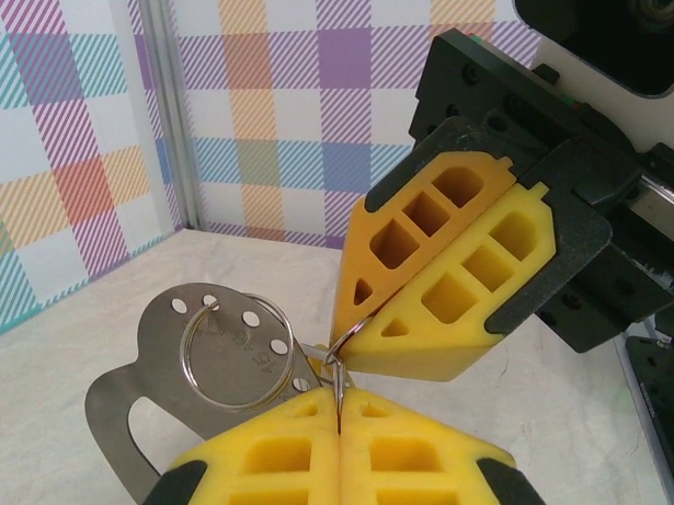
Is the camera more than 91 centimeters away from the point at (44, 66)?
no
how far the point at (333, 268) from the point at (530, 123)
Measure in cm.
55.3 centimeters
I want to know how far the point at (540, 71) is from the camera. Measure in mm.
131 millimeters
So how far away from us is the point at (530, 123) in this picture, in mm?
125 millimeters
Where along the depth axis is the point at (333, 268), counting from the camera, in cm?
67.1 centimeters
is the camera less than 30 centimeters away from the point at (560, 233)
yes
